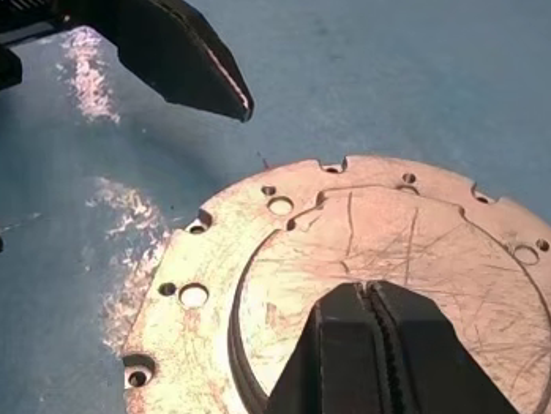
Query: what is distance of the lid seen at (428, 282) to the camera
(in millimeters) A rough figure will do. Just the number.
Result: 117
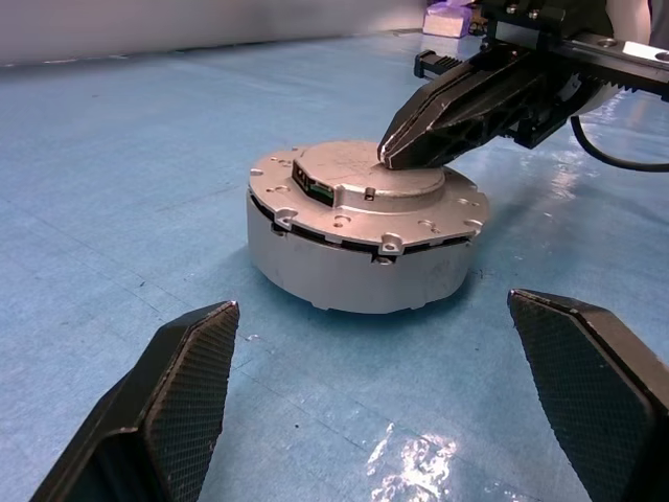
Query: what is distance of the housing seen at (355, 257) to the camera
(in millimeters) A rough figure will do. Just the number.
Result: 127
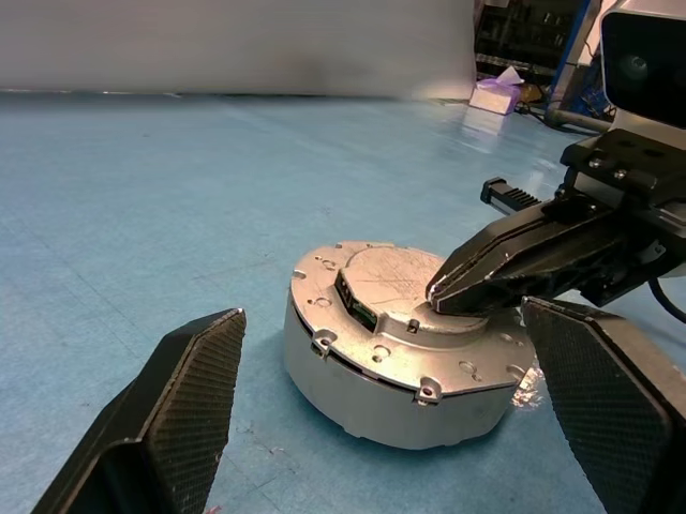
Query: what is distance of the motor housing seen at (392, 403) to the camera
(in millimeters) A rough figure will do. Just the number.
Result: 126
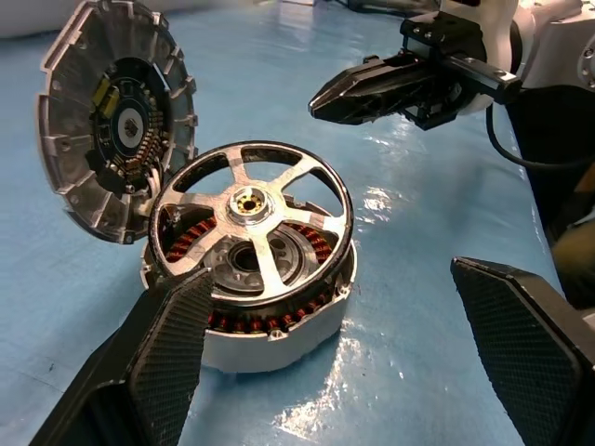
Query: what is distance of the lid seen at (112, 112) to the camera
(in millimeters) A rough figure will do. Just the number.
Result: 131
